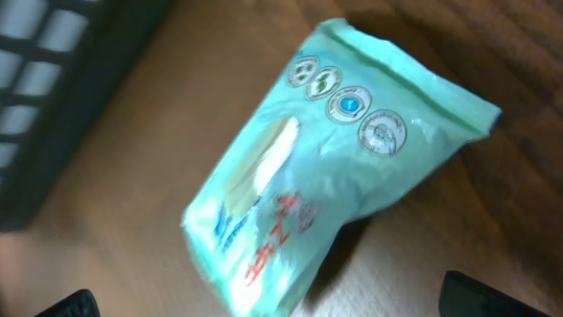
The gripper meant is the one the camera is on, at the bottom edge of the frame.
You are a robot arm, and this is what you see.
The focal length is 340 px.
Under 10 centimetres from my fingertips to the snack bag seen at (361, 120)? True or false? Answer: True.
